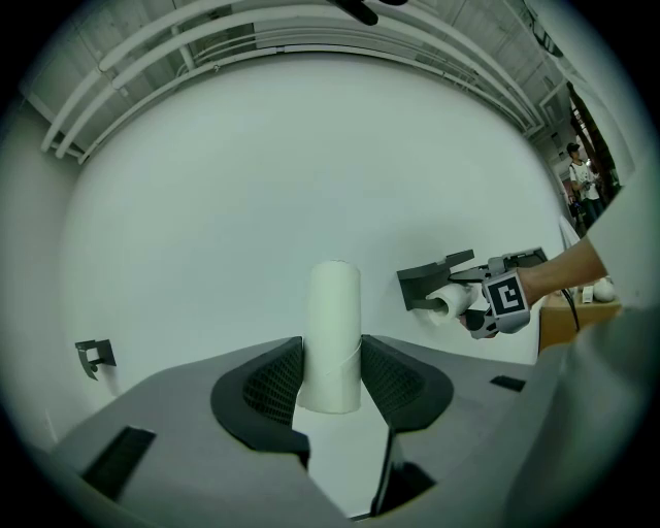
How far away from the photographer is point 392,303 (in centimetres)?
34.5

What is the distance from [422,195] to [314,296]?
0.46 meters

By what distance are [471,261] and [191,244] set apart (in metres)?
0.80

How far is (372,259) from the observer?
35.5cm

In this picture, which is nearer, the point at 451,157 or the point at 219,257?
the point at 219,257

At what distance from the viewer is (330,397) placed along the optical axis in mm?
79

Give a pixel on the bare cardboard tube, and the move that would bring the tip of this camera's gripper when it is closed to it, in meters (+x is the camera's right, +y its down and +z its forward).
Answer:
(333, 328), offset (-0.006, -0.010, -0.014)

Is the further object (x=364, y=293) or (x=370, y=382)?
(x=364, y=293)

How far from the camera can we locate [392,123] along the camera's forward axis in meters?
0.45

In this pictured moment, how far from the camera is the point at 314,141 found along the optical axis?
39.3 centimetres

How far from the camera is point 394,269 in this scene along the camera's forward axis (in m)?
0.36

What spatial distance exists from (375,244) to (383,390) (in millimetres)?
323

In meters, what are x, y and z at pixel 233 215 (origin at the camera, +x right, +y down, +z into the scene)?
(-0.238, -0.114, 0.337)

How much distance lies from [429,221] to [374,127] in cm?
37.8

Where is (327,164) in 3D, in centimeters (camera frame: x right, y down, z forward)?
(-0.9, -26.3, 38.2)

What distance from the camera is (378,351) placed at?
0.07m

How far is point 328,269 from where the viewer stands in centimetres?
11.0

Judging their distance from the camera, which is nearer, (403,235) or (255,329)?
(255,329)
